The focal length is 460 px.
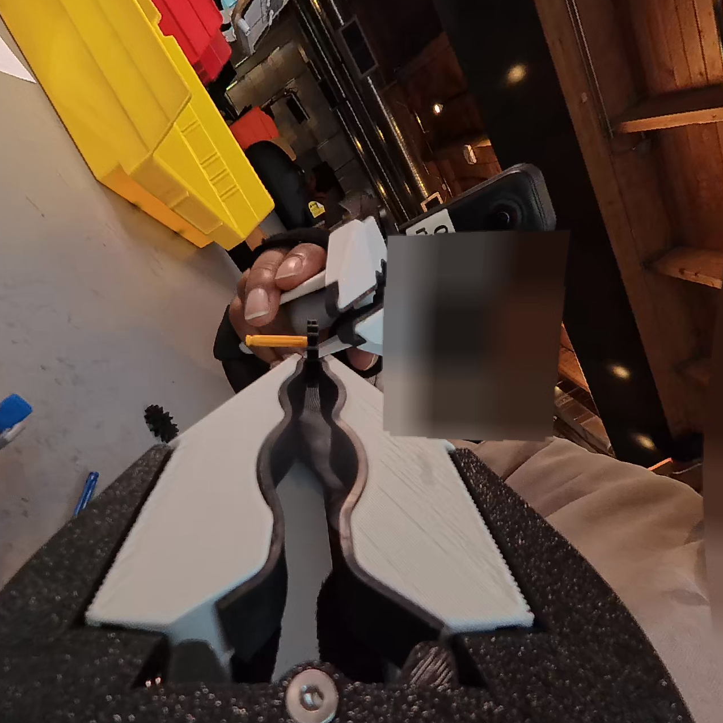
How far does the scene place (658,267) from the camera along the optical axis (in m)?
4.248

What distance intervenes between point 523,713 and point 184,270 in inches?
18.05

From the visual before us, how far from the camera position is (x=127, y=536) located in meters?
0.070

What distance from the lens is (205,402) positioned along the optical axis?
1.022 feet

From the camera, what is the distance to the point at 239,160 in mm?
556

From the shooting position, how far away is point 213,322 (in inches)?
17.08

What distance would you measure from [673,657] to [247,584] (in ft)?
0.928

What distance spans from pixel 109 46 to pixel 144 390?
28.7 cm

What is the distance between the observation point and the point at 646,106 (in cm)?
378.9

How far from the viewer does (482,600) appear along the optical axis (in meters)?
0.065

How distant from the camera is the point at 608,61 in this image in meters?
3.794

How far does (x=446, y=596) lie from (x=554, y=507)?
0.375 metres

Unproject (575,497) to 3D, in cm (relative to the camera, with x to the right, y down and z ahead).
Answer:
(17.7, 11.9, 39.4)

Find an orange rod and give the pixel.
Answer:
(276, 341)

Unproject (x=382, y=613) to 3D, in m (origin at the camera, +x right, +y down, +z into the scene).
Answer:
(0.003, 0.039, 0.066)

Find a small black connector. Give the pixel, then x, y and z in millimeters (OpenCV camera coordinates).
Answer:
[311,335], at (-18, -7, 150)
